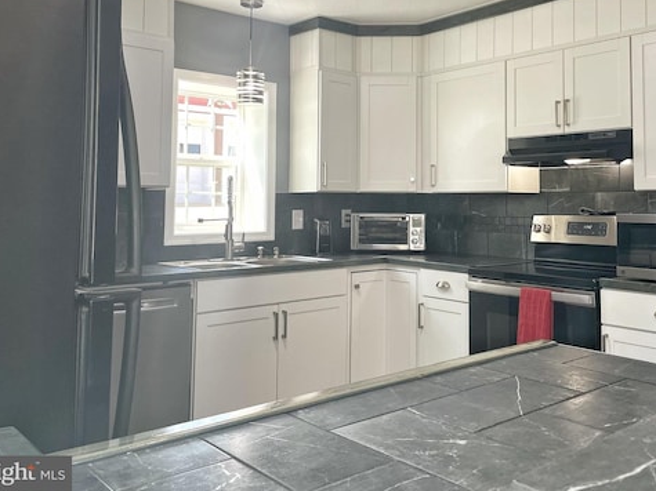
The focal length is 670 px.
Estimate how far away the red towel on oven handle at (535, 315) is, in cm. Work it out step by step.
Edges: (535, 287), (534, 342)
Real size ≈ 26.2 cm
Size in pixels = sqrt((535 - 534)^2 + (342 - 287)^2) = 55 px
Depth = focal length * real size / size in pixels = 670 * 26.2 / 55 = 319.2 cm
